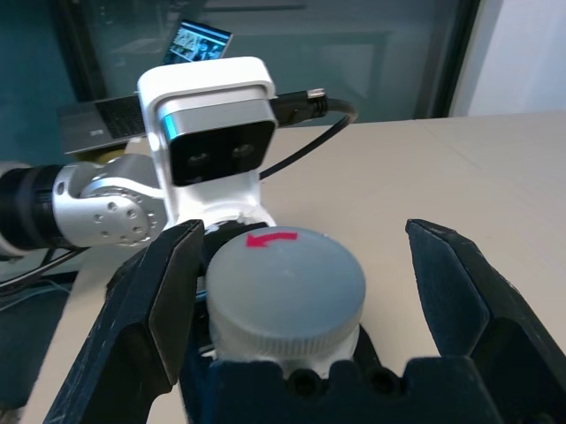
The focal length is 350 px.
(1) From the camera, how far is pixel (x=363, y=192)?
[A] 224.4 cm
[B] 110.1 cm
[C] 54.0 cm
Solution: C
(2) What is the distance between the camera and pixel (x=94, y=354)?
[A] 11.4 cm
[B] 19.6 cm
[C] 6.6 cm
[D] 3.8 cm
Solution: C
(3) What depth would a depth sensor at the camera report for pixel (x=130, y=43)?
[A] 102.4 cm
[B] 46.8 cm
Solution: A
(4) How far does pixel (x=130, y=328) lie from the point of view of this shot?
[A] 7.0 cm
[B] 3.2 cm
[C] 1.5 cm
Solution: A
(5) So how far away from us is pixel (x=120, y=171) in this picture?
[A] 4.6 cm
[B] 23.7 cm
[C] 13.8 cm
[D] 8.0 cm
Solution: B
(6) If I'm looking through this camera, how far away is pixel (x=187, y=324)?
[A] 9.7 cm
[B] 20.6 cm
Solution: A
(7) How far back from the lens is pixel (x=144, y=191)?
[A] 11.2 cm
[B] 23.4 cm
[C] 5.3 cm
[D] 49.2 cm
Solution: B
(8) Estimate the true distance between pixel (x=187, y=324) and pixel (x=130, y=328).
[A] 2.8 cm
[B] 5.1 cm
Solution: A
